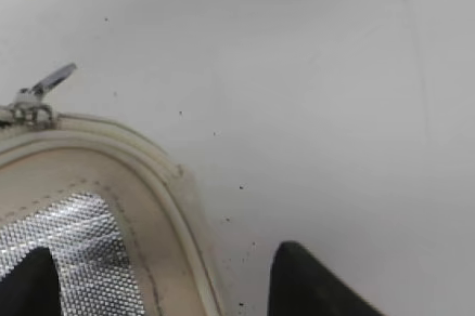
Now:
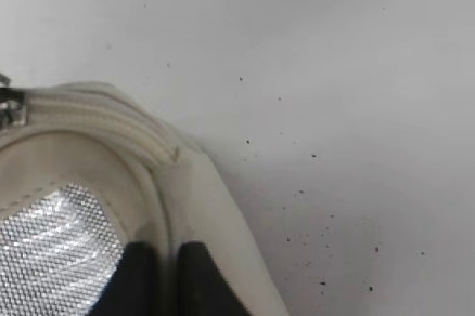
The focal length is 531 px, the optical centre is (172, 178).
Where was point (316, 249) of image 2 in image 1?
[242, 273]
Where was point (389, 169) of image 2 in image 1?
[309, 206]
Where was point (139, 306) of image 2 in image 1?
on the gripper
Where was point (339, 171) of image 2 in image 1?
[267, 205]
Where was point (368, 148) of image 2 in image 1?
[292, 187]
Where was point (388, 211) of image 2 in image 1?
[307, 243]
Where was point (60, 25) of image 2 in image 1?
[22, 52]
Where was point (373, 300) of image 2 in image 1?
out of view
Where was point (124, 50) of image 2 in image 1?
[81, 80]
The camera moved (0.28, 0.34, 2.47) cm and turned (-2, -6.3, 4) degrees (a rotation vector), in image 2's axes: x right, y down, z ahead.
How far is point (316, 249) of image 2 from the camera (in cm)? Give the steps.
In image 1: (242, 273)
Lens distortion: small
With the camera's turn undone = (242, 273) rotated by (2, 6.3, -4) degrees = (308, 249)
Disparity in x = 308 - 316 = -8 px, too small to triangulate
Estimated depth ≈ 26.5 cm
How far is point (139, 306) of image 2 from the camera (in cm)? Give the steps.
In image 1: it moves with the camera, so can't triangulate
Estimated depth ≈ 9.0 cm
